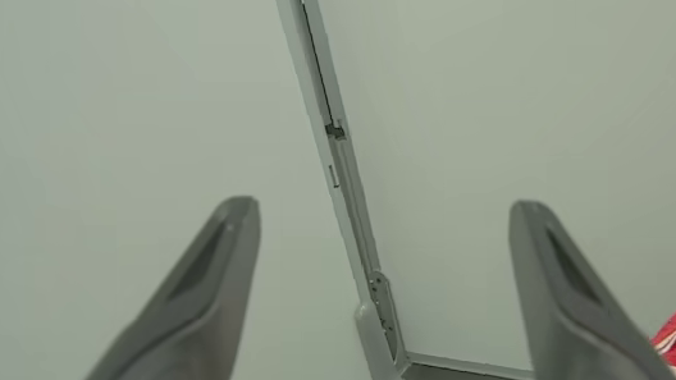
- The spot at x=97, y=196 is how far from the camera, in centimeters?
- around 61.9 centimeters
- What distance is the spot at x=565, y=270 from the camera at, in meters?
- around 0.088 meters
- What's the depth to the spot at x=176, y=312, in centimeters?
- around 8.0 centimeters
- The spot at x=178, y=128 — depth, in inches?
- around 27.3 inches
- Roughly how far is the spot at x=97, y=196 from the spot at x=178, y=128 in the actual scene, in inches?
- around 4.8 inches
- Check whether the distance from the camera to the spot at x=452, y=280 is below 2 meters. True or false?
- true
